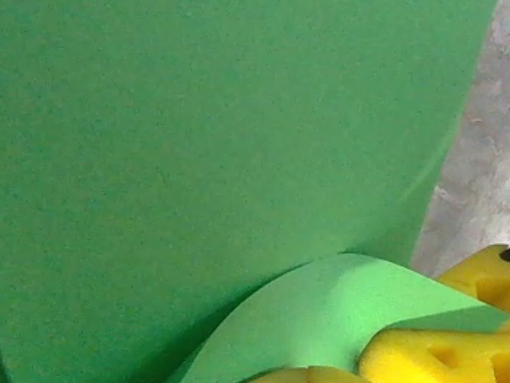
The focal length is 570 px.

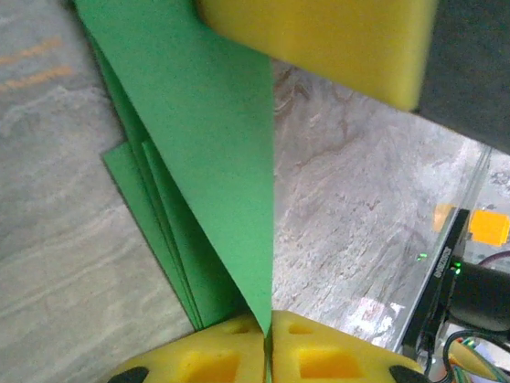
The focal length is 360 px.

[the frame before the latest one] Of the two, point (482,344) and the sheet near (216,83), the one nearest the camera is the sheet near (216,83).
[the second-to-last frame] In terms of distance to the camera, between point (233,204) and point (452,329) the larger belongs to point (452,329).
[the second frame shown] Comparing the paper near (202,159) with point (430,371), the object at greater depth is point (430,371).
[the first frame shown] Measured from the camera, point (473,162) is fifteen centimetres away.
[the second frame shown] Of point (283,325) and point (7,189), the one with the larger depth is point (283,325).
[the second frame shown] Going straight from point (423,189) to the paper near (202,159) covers twenty-one centimetres.
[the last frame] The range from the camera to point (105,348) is six centimetres.
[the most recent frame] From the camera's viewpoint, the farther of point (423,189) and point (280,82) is point (423,189).
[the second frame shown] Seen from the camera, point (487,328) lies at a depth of thirty-one centimetres.
